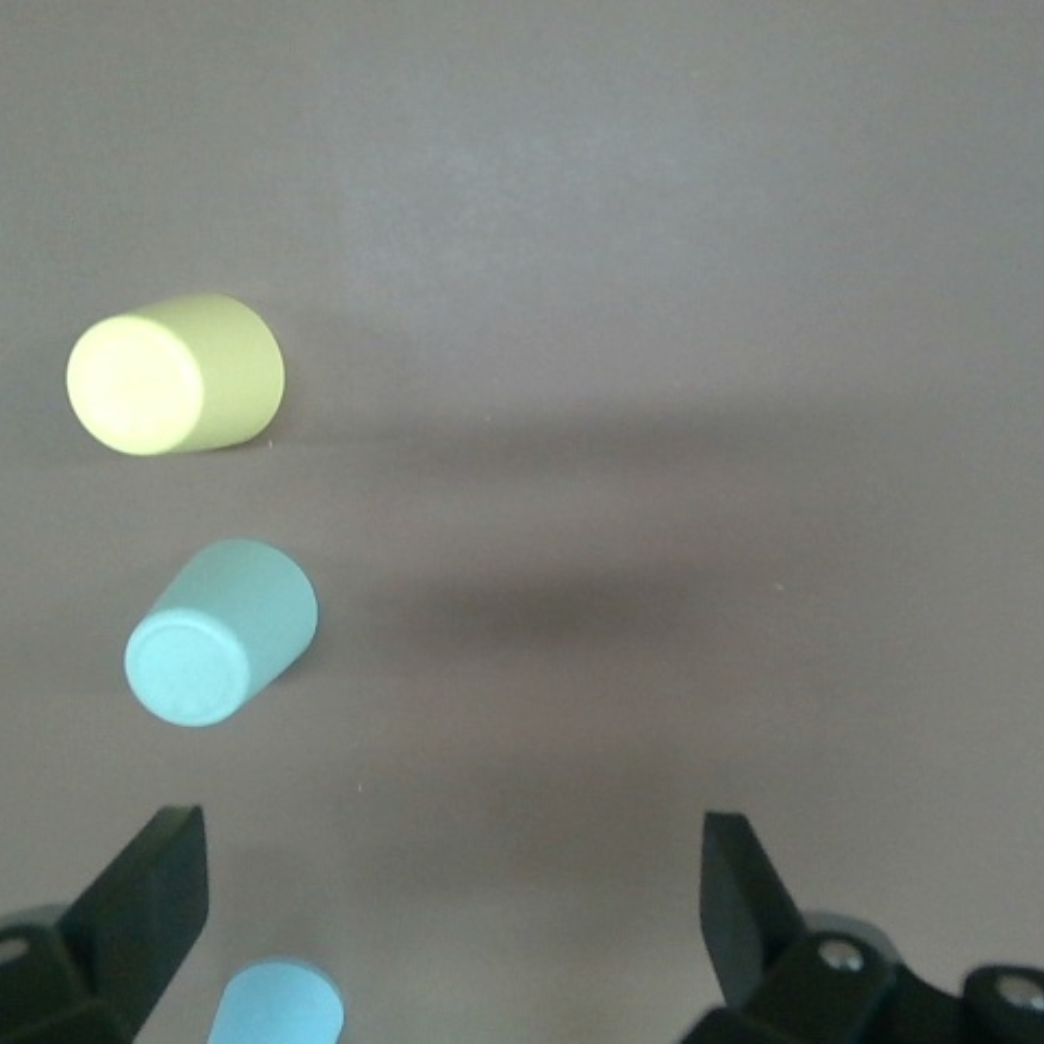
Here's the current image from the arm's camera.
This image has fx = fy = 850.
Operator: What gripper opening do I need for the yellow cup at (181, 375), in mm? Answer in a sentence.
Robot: To grasp the yellow cup at (181, 375), the gripper must open about 63 mm.
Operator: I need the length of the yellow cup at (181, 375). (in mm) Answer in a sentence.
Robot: Judging from the image, the yellow cup at (181, 375) is about 99 mm long.
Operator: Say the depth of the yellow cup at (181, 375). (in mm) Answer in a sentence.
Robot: From the viewpoint of this photo, the yellow cup at (181, 375) is 333 mm away.
